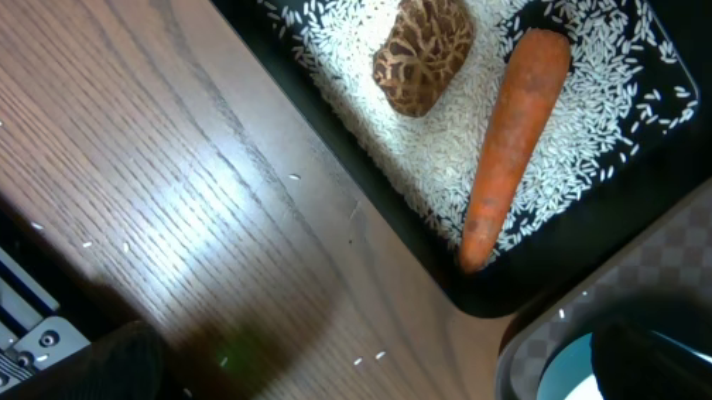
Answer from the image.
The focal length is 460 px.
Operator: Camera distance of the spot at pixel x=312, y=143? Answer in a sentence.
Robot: In this image, the depth of the spot at pixel x=312, y=143 is roughly 10.1 in.
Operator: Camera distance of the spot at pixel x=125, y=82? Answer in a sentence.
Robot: In this image, the depth of the spot at pixel x=125, y=82 is roughly 9.9 in.
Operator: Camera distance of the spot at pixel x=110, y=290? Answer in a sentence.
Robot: In this image, the depth of the spot at pixel x=110, y=290 is roughly 11.2 in.
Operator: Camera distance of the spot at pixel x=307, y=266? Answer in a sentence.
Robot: In this image, the depth of the spot at pixel x=307, y=266 is roughly 10.9 in.
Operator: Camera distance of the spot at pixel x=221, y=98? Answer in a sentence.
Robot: In this image, the depth of the spot at pixel x=221, y=98 is roughly 9.9 in.
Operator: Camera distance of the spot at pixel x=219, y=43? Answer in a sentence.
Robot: In this image, the depth of the spot at pixel x=219, y=43 is roughly 9.6 in.
